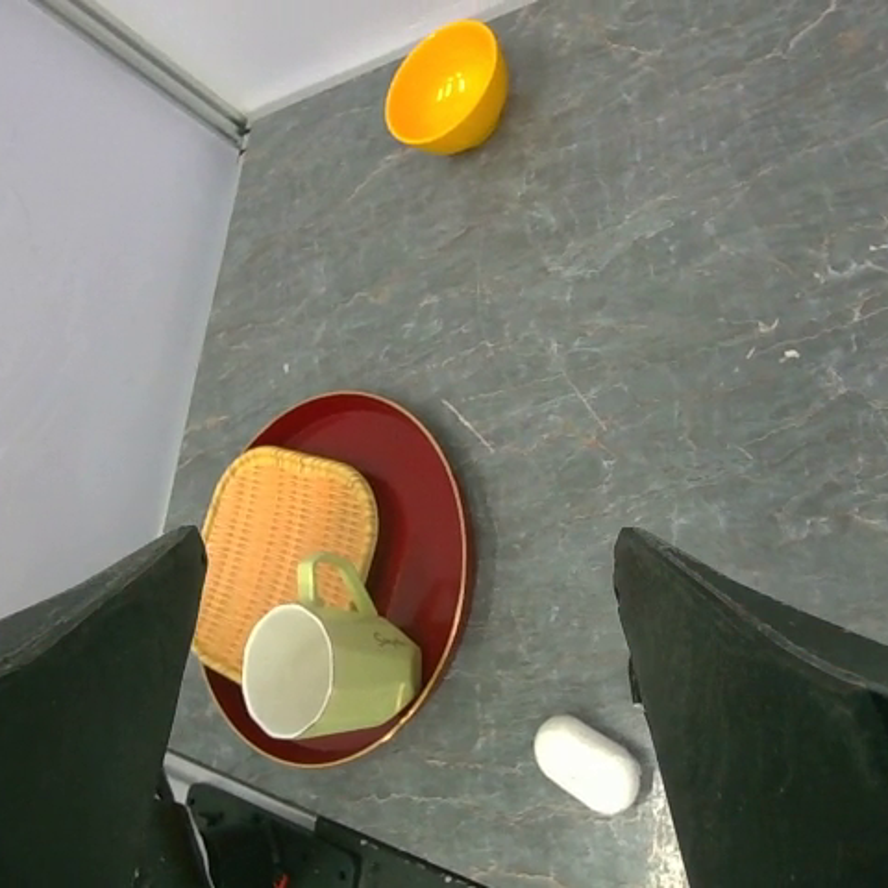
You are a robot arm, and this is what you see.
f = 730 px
0.02m: is the shut white case wider than that? Write 1 for yes and 0 for no.
Answer: 1
Please tell me how long the shut white case is. Reply in plain English.
Answer: At its longest, the shut white case measures roughly 0.067m.
If you stretched a string from the red plate @ (439, 537) straight to the orange bowl @ (448, 87), how long would it be? Reply in plain English.
Answer: As the crow flies, the red plate to the orange bowl is 0.391m.
The woven mat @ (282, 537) and the shut white case @ (587, 763): distance? Reply in plain English.
Answer: The 3D distance between the woven mat and the shut white case comes to 0.323m.
